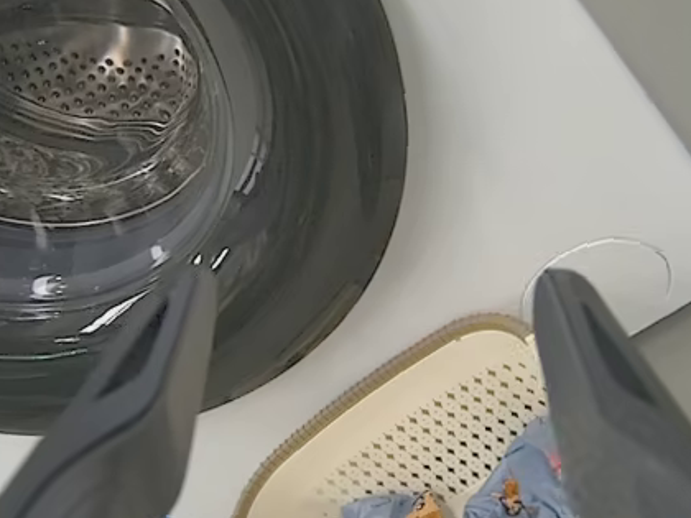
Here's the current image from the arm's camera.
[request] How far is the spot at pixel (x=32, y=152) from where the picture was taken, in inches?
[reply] 20.6 in
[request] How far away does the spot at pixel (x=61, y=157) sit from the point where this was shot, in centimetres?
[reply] 52.5 cm
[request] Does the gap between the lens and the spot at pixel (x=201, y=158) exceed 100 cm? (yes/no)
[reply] no
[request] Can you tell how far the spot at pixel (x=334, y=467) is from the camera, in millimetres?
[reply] 628 mm
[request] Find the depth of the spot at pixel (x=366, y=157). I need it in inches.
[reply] 16.5 in
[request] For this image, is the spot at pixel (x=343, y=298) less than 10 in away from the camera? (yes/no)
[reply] no
